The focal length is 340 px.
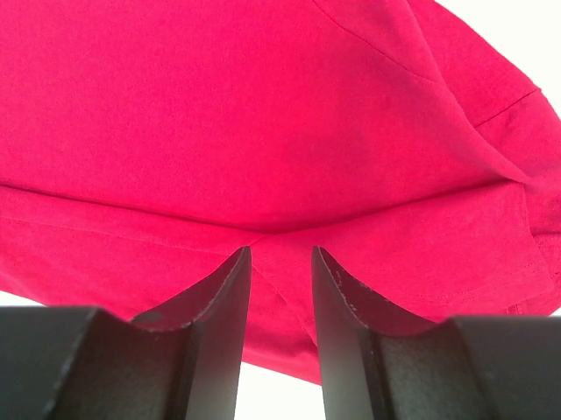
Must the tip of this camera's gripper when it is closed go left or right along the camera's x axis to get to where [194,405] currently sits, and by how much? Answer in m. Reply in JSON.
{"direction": "left", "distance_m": 0.018}

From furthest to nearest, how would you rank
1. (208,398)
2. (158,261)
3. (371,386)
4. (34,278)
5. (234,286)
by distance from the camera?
1. (34,278)
2. (158,261)
3. (234,286)
4. (208,398)
5. (371,386)

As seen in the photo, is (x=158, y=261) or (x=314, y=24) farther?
(x=158, y=261)

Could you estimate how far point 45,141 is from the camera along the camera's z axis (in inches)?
11.96

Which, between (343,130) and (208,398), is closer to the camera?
(208,398)

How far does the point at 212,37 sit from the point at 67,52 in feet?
0.43

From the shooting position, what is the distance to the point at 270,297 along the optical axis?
0.931ft

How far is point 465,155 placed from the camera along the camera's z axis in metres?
0.23

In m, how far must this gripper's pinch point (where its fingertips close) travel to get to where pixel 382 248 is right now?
0.13

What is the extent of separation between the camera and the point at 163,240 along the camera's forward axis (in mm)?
291

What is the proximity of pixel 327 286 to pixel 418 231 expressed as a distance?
0.15 metres

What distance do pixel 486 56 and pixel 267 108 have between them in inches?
6.03

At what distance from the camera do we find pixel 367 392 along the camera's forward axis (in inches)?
2.78

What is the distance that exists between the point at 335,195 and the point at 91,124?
0.710ft

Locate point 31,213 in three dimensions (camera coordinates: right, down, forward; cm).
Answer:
(-23.3, -0.1, 31.4)

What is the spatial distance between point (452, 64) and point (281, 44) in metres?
0.12

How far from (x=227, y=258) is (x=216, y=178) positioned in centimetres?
16.3

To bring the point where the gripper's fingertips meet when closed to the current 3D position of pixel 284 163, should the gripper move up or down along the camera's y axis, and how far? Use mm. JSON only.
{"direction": "up", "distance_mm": 58}

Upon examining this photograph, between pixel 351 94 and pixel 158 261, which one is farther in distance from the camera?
pixel 158 261

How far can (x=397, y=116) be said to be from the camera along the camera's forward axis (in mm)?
241

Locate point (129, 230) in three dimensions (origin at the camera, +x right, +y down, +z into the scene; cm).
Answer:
(-13.3, 1.4, 29.7)

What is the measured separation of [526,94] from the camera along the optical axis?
0.22 meters

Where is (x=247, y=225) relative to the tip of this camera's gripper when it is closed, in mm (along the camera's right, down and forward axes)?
(-26, -9, 129)

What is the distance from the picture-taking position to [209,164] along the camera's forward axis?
27.7 cm

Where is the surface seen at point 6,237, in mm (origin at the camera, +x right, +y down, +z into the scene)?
(-266, 22, 327)

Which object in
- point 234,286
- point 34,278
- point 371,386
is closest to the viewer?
point 371,386

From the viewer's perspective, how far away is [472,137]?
211 mm
